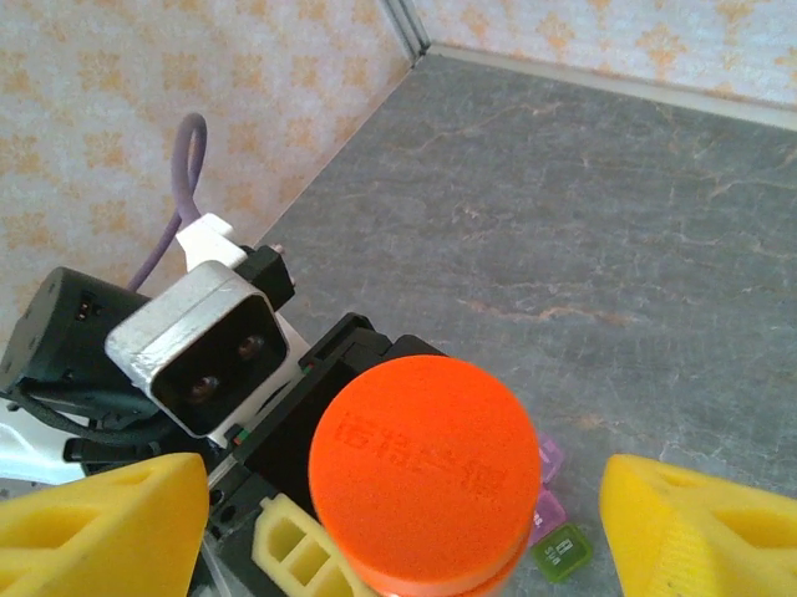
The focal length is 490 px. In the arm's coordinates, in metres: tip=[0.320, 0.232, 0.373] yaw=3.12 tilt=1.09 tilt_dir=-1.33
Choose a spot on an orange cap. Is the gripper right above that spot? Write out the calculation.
Orange cap: at (425, 457)
Spot straight below the gripper: (416, 482)
Gap right in the image: about 0.001 m
Gap up in the image: about 0.005 m
Image right, in the arm's axes = (cos(yaw), sin(yaw)) = (cos(3.12), sin(3.12)) = (-1.000, 0.022)
Image up, in the arm's axes = (-sin(yaw), cos(yaw)) = (-0.022, -1.000)
Move = gap right * image right + gap up * image up = 0.001 * (-1.000, 0.022) + 0.005 * (-0.022, -1.000) = (-0.001, -0.005) m
Goal = tip + move = (0.320, 0.232) + (-0.001, -0.005) = (0.319, 0.227) m
Distance to move = sqrt((-0.001)^2 + (-0.005)^2) = 0.005 m
Lined up (within 0.02 m)? 0.005 < 0.02, so yes
